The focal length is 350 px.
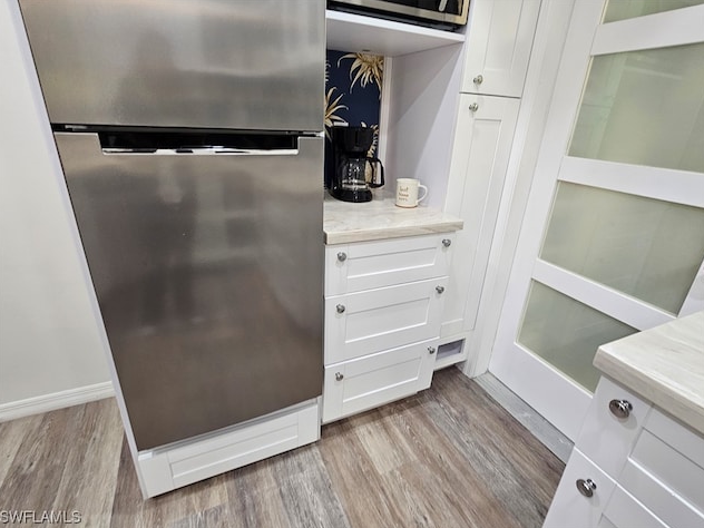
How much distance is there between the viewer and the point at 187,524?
45.6 inches

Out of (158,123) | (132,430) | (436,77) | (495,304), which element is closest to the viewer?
(158,123)

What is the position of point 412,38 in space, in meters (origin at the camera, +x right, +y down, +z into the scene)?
(0.22, -0.80, 1.26)

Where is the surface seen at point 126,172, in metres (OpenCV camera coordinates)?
(-0.52, -0.21, 0.82)

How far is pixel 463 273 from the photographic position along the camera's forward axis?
1628 mm

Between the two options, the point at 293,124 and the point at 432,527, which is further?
the point at 432,527

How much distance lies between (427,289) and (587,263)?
2.08 feet

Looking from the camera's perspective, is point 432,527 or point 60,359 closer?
point 432,527

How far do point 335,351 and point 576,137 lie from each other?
1.23m

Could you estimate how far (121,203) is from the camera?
836 millimetres

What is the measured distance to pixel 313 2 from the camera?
34.0 inches

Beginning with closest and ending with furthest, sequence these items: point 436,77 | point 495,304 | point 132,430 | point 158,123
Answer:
point 158,123 → point 132,430 → point 436,77 → point 495,304

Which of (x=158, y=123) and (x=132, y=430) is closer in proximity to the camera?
(x=158, y=123)

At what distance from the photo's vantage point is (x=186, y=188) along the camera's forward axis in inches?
34.8

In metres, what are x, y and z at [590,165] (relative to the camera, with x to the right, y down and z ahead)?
(0.89, -0.37, 1.31)

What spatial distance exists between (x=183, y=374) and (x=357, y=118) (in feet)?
4.32

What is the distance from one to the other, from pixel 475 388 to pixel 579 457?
3.44 feet

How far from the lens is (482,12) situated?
3.99 feet

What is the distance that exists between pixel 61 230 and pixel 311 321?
1041 millimetres

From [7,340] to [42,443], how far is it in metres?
0.44

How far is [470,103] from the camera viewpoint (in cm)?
133

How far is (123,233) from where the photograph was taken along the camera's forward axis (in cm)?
86

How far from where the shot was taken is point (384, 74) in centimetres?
167
